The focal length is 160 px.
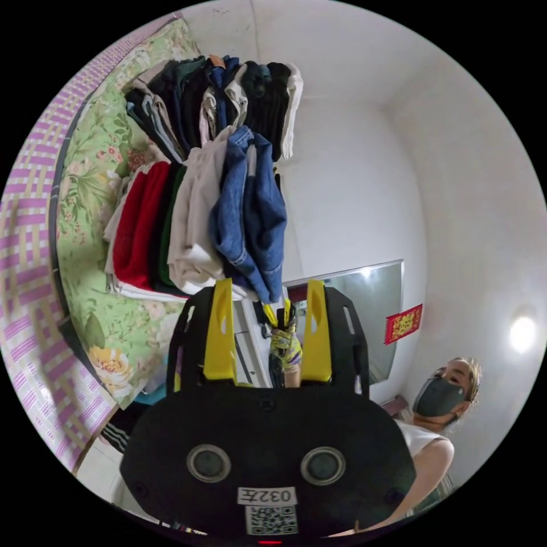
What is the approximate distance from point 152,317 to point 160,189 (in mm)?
245

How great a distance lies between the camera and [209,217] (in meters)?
0.152

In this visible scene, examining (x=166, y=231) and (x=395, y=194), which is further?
(x=395, y=194)

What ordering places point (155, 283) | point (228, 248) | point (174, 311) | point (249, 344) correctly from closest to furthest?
1. point (228, 248)
2. point (155, 283)
3. point (174, 311)
4. point (249, 344)

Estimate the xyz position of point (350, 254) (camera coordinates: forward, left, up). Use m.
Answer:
(1.567, -0.806, 0.253)

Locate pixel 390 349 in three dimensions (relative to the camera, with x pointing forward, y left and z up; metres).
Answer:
(1.808, -1.661, -1.011)

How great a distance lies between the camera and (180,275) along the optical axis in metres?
0.174

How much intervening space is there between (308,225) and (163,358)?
1577 millimetres

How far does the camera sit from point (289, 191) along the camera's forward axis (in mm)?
1504

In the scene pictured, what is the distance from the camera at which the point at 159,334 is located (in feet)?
0.938

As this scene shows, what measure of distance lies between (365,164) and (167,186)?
1998 mm

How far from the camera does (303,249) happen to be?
160.6 centimetres

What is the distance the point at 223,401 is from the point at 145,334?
1.011 ft

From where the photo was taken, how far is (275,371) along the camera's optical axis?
1.431m

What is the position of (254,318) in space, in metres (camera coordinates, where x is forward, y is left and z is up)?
(1.326, 0.169, -0.337)

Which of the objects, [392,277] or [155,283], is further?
[392,277]

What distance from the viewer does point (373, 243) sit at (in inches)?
59.66

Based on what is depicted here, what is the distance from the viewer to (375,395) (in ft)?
6.211

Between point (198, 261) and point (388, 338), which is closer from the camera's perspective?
point (198, 261)

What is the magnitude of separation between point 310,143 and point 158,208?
188.4 cm

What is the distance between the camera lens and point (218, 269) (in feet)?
0.569

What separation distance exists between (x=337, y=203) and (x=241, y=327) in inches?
59.11

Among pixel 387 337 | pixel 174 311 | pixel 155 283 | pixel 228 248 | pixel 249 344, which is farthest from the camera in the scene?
pixel 387 337
